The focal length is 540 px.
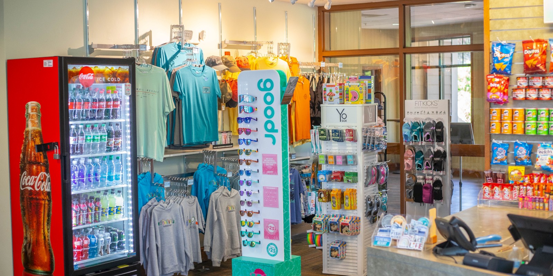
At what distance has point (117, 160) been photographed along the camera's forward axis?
16.5ft

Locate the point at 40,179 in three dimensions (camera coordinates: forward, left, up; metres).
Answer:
(4.46, 1.95, -0.35)

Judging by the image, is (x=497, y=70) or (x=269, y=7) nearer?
(x=497, y=70)

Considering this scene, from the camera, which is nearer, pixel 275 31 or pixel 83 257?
pixel 83 257

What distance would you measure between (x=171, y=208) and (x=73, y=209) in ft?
3.35

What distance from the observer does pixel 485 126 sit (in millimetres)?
4922

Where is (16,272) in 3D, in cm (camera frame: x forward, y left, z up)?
(473, 228, -118)

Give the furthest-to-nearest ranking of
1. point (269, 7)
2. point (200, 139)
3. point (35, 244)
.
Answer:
point (269, 7) → point (200, 139) → point (35, 244)

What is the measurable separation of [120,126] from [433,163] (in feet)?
11.5

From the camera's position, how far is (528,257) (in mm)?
2740

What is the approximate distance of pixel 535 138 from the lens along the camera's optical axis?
15.6ft

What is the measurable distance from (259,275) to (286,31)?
13.9 feet

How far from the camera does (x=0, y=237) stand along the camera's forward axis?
4.67m

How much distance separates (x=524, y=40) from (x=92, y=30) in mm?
4074

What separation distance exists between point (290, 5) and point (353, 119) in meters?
3.05

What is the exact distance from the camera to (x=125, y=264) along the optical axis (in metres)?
4.90

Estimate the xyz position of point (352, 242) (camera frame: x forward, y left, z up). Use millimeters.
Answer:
(5609, -791, -1086)

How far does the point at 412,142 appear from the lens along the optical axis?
625 centimetres

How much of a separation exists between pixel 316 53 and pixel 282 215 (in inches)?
172

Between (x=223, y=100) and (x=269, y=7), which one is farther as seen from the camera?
(x=269, y=7)

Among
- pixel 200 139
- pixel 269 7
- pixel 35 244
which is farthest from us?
pixel 269 7

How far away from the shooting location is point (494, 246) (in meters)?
2.90

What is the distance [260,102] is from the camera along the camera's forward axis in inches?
182
